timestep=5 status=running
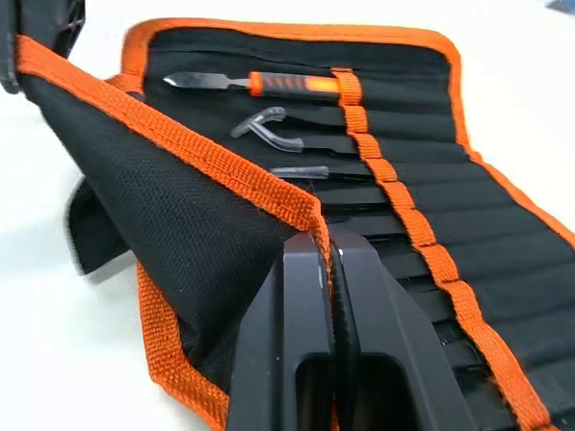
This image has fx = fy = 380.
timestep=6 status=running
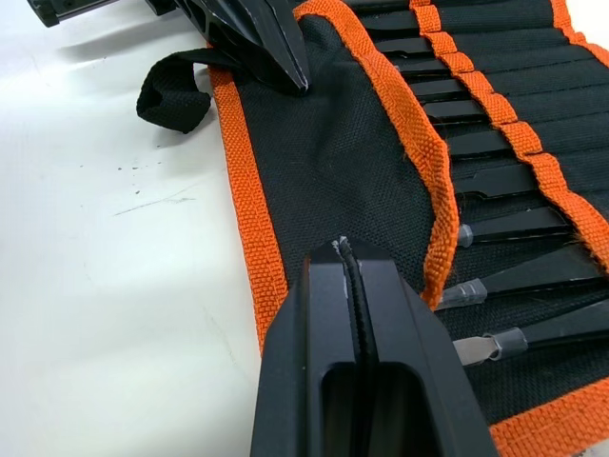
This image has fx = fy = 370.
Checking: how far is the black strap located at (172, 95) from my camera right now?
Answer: 13.7 centimeters
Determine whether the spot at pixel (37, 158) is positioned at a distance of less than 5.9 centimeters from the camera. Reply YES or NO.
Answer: NO
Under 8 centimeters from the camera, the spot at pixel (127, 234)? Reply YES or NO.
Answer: NO
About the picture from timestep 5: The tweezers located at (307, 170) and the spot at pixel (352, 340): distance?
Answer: 10.8 centimeters
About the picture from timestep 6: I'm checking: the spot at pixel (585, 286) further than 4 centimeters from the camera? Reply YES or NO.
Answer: YES
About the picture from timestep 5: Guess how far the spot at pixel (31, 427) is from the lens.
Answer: 9.7 centimeters
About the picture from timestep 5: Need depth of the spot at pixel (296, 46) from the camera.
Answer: 17.7 centimeters
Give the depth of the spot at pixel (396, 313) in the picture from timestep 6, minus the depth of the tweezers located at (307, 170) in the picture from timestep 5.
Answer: -9.5 centimeters
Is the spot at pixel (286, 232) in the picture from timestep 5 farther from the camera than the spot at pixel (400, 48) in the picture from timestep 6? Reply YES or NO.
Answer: NO
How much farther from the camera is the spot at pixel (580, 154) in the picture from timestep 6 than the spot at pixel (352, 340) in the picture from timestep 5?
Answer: 6.6 centimeters
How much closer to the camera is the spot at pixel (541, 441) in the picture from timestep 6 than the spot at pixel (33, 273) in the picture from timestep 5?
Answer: 5.0 centimeters
